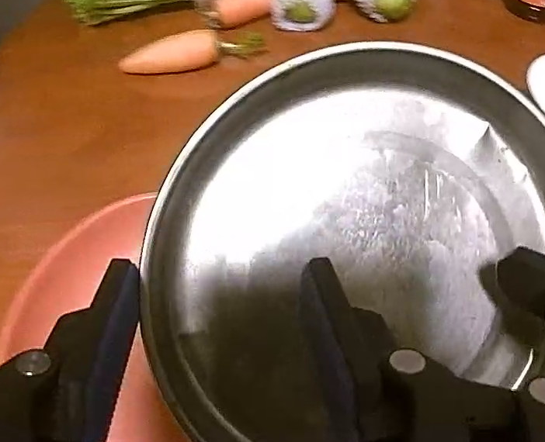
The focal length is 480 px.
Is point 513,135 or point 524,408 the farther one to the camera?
point 513,135

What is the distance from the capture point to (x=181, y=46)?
0.376 meters

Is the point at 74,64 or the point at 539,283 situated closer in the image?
the point at 539,283

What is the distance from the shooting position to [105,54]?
0.428 metres

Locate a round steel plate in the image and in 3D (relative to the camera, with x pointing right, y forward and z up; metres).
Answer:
(373, 205), at (0.032, 0.149, 0.005)

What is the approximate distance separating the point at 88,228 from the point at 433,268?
0.540ft

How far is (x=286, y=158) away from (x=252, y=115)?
17 mm

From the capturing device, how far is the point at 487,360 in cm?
13.8

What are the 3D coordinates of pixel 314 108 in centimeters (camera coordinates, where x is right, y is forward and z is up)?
(1.3, 14.7, 3.5)

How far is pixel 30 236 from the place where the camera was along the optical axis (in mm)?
290

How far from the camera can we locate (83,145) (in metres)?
0.344

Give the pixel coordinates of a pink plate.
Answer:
[74,305]

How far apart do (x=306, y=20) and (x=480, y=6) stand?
205mm

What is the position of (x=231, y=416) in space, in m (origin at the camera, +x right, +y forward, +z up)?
(-0.011, 0.136, -0.060)

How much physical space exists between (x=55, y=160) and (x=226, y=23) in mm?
207

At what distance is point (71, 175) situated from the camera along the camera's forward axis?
32.5cm

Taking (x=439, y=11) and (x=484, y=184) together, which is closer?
(x=484, y=184)

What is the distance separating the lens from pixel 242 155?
0.146 m

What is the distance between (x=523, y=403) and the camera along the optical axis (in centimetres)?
7.2
